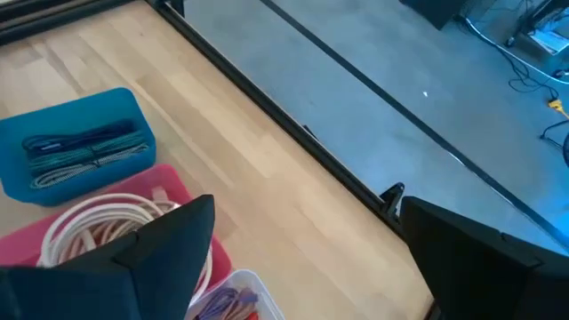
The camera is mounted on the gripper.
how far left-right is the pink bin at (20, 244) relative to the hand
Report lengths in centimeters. 33.5 cm left.
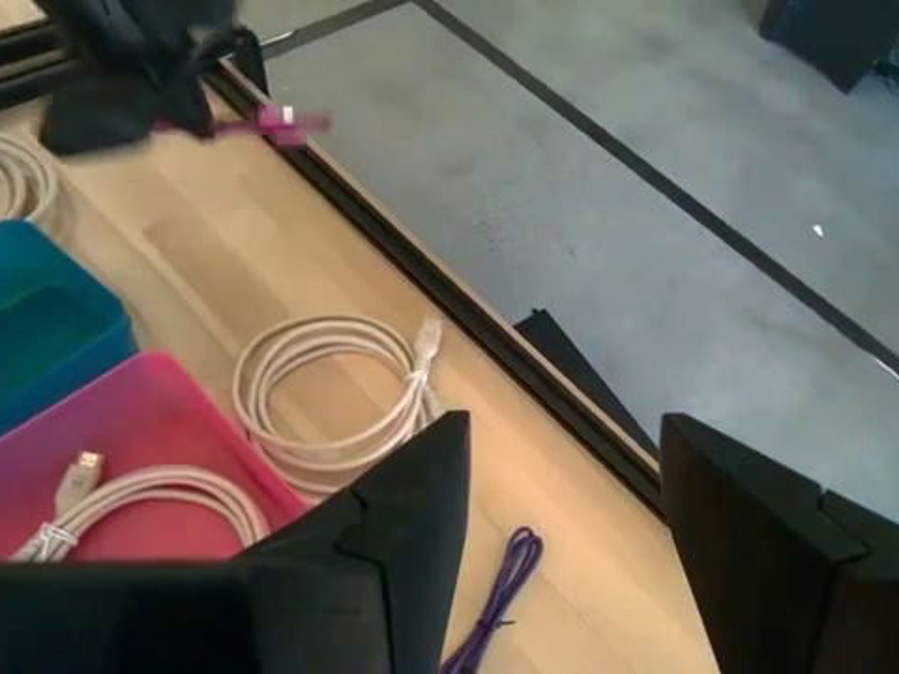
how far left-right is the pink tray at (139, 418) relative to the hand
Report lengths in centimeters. 28.1 cm left.
